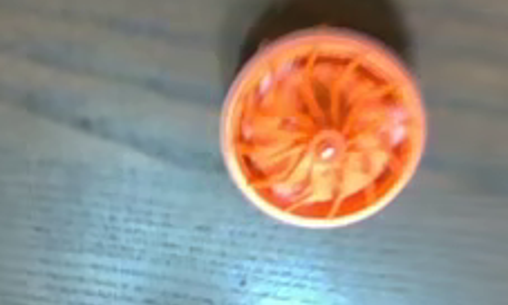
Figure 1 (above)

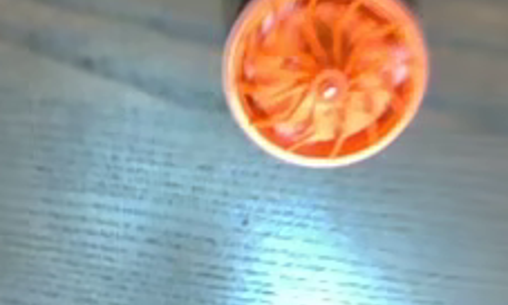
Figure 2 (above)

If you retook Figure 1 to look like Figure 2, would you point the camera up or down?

down

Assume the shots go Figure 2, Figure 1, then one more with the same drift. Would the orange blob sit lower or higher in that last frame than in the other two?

lower

